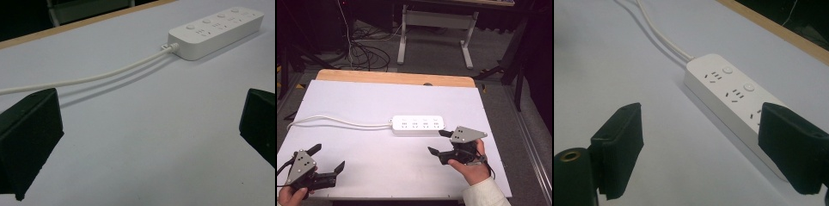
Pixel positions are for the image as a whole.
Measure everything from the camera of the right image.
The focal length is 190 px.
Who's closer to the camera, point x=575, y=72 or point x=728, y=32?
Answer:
point x=575, y=72
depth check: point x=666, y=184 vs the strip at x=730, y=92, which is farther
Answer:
strip at x=730, y=92
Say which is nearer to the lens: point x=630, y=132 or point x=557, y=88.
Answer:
point x=630, y=132
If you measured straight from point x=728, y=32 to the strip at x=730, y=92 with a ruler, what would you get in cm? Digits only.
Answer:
22.2
